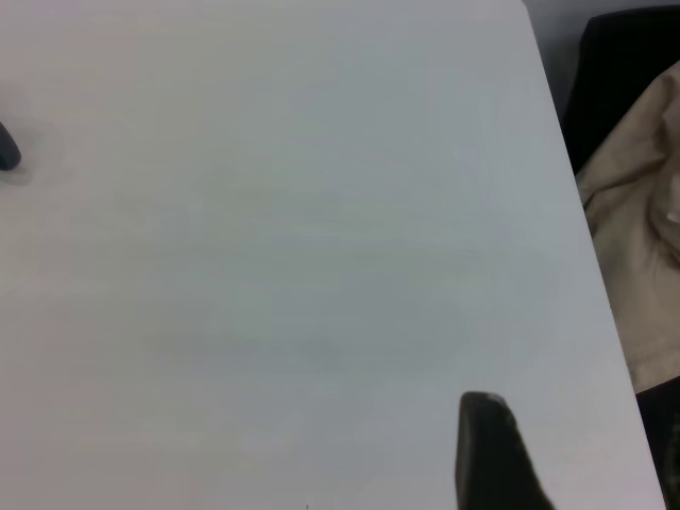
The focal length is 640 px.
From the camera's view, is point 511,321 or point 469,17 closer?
point 511,321

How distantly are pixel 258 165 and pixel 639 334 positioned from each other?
41.8 cm

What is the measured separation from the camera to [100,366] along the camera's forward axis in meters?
0.485

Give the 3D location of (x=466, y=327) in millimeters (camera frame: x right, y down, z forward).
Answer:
(107, 54, 523)

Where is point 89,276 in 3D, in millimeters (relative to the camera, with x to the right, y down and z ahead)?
(-195, 13, 520)

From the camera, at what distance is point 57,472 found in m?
0.445

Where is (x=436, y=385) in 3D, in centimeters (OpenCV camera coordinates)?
(7.8, 9.6, 49.6)

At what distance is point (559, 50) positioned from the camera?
842mm

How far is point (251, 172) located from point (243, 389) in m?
0.203

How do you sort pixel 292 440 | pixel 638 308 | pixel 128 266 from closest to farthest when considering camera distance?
1. pixel 292 440
2. pixel 128 266
3. pixel 638 308

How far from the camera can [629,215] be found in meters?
0.730

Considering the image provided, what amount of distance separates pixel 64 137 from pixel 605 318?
0.495m

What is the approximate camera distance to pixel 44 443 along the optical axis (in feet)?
1.490

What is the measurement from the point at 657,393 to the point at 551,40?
0.448 m

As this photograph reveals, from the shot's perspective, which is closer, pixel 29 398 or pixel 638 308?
pixel 29 398

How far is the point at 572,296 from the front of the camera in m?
0.545

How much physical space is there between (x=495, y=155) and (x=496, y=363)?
0.694ft

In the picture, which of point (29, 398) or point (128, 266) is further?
point (128, 266)

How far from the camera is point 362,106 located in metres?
0.633

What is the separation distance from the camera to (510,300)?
539mm

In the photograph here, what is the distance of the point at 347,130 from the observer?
2.025 feet

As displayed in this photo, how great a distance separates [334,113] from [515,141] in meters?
0.177

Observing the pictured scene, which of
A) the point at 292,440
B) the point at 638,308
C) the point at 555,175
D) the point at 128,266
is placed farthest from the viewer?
the point at 638,308
